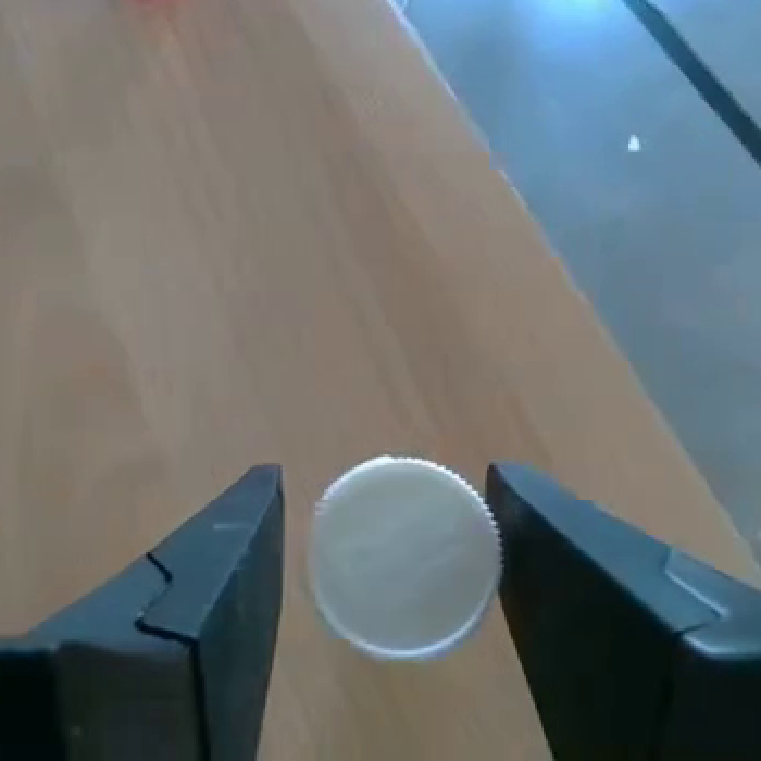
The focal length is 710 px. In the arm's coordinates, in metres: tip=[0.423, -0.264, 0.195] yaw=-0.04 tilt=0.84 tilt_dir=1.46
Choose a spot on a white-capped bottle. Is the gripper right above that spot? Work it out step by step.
White-capped bottle: pixel (405, 553)
Going straight down, the gripper lands at: (397, 488)
Error right in the image ≈ -0.002 m
Error up in the image ≈ -0.012 m
Image right, in the arm's axes = (cos(yaw), sin(yaw)) = (cos(-0.04), sin(-0.04)) = (0.999, -0.040)
Image up, in the arm's axes = (-sin(yaw), cos(yaw)) = (0.040, 0.999)
Move = error right · image right + error up · image up = -0.002 · (0.999, -0.040) + (-0.012) · (0.040, 0.999) = (-0.002, -0.012) m
Target = tip + move = (0.423, -0.264) + (-0.002, -0.012) = (0.421, -0.276) m
Length of the move = √((-0.002)² + (-0.012)²) = 0.012 m
Lined up (within 0.02 m)? 0.012 < 0.02, so yes
